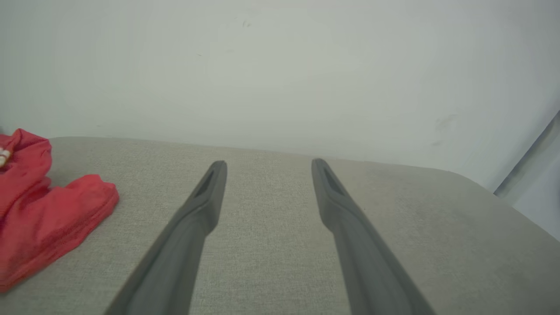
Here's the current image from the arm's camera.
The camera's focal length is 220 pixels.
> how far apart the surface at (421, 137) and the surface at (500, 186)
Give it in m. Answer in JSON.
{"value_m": 0.62}
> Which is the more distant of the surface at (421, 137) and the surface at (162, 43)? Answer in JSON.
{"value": "surface at (421, 137)"}
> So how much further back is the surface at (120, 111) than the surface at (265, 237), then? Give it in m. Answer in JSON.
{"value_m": 0.31}
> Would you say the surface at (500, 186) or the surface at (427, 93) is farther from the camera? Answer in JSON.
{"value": "surface at (500, 186)"}
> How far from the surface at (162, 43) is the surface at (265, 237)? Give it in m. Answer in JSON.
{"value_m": 0.52}
